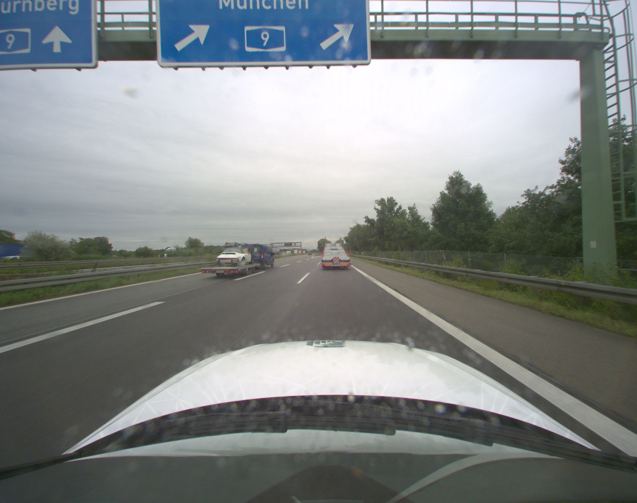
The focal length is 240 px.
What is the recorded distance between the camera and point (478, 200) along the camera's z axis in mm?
28999

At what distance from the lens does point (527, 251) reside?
556 inches

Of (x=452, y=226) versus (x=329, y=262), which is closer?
(x=329, y=262)

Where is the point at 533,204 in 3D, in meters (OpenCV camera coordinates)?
(13.97, -2.98, 15.83)

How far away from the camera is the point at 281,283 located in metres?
11.5

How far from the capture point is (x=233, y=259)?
14.4 m

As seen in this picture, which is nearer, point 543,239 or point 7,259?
point 543,239

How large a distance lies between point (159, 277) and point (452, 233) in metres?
30.0

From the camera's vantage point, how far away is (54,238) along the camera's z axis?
82.9ft

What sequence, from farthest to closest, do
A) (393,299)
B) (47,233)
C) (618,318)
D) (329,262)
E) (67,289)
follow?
1. (47,233)
2. (329,262)
3. (67,289)
4. (393,299)
5. (618,318)

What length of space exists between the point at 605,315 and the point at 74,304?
531 inches

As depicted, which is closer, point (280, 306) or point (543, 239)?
point (280, 306)

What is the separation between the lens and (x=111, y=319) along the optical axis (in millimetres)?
5455

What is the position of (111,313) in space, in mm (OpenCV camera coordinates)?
(-5257, 1556, 5913)

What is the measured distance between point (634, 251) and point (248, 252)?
20.0 m

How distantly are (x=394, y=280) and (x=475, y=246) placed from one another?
21.4m

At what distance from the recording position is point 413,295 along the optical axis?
795 centimetres

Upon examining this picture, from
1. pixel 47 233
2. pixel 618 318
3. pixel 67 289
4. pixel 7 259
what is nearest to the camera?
pixel 618 318

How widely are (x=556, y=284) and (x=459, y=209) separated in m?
26.4

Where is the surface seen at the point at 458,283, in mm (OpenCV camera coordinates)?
(5831, 1423, 10254)

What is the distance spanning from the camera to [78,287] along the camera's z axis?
928 centimetres

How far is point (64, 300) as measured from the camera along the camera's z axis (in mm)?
7650

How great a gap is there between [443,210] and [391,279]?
22.3m
